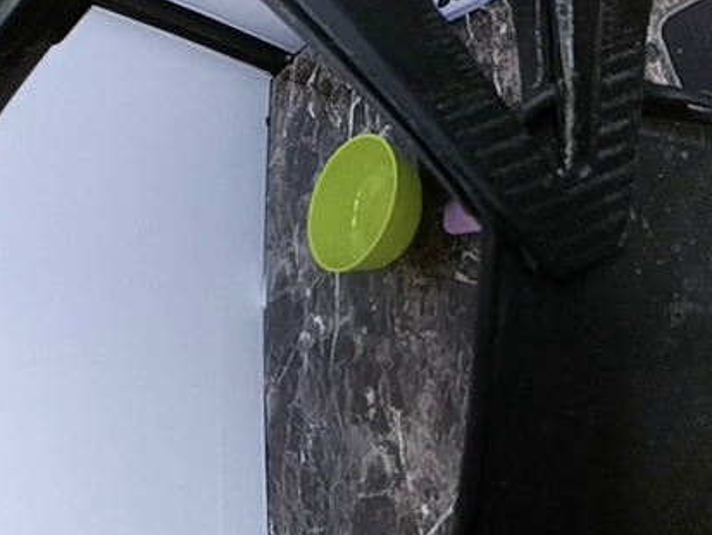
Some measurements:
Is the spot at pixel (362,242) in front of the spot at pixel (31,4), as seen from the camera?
No
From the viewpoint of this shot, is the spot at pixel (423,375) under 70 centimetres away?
Yes
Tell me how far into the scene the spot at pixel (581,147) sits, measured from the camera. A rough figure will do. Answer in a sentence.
The spot at pixel (581,147) sits about 8 centimetres away.
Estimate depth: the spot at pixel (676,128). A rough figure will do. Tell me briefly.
About 9 centimetres from the camera.
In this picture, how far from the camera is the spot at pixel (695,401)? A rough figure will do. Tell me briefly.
9 centimetres or so.
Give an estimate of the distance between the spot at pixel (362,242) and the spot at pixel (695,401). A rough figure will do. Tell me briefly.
Best guess: 42 centimetres.
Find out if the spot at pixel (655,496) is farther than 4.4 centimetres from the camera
Yes
